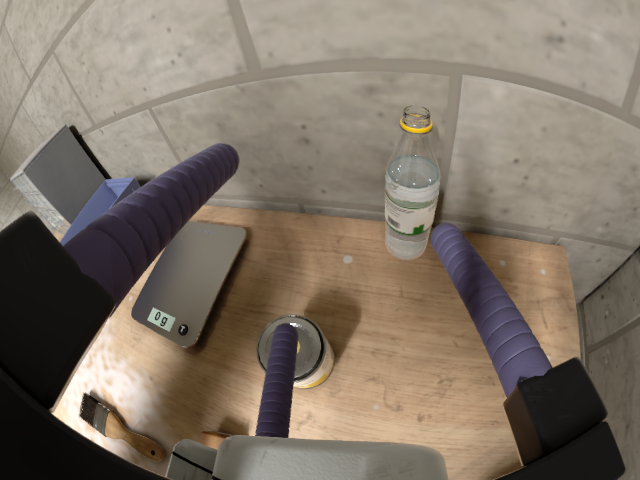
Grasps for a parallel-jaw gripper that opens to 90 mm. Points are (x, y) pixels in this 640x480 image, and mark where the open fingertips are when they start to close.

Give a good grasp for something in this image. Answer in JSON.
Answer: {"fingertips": [[109, 399], [118, 445]]}

